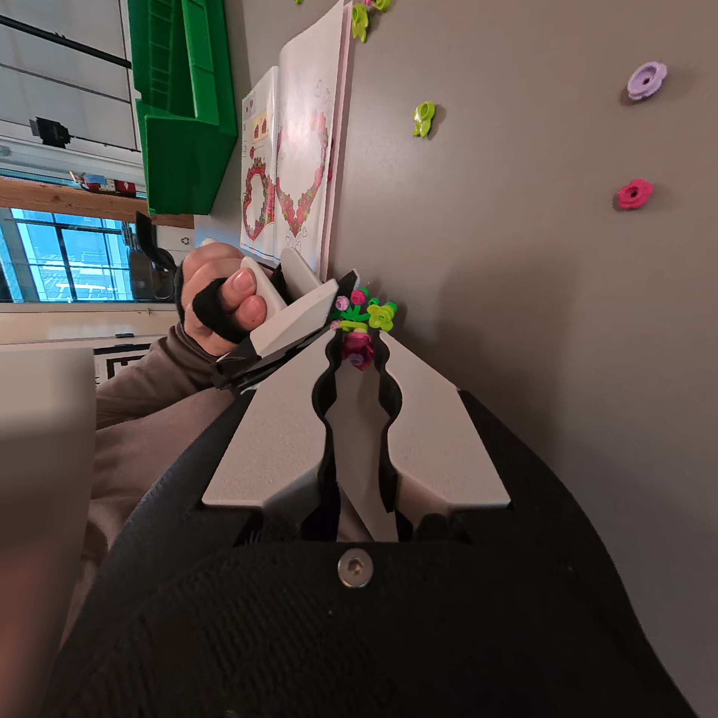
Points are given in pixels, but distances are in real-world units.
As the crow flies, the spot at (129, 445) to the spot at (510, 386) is 371mm.
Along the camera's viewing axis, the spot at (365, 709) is 37mm out.
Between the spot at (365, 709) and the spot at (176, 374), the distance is 433mm.
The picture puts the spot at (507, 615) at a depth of 45mm.
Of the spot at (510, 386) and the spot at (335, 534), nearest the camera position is the spot at (510, 386).
